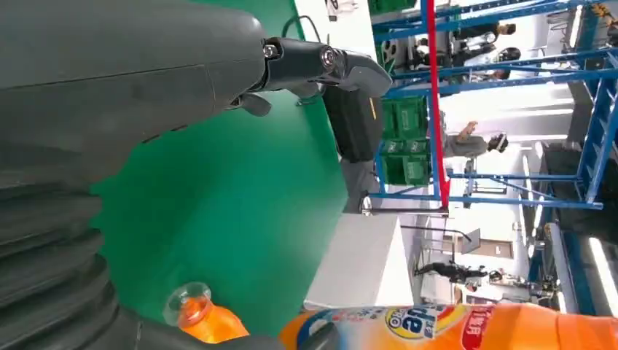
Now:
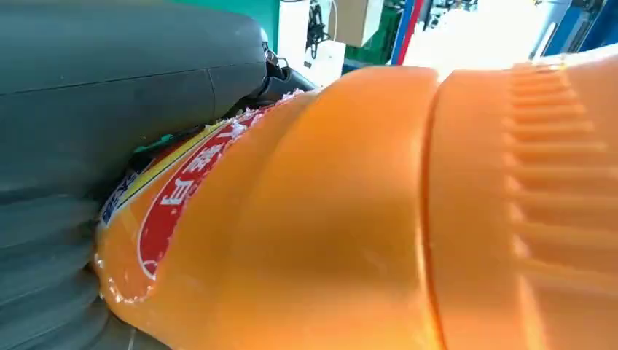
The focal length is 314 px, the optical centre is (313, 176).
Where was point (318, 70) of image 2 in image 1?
[345, 21]
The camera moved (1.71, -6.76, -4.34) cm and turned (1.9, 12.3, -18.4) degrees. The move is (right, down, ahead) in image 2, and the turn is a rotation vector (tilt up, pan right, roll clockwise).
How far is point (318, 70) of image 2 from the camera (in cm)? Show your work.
Match in image 1: (345, 21)
Lens distortion: small
With the camera's turn undone = (345, 21) rotated by (-1.9, -12.3, 18.4) degrees = (323, 43)
Disparity in y = 43 − 70 = -27 px
Pixels from centre = 43 − 176 = -133 px
Depth = (focal length × move down − pixels from centre × move ahead) / disparity = (314 × (-6.76) − (-133) × (-4.34)) / (-27) = (-2122.64 − 577.22) / (-27) = -2699.86 / (-27) = 100.0 cm
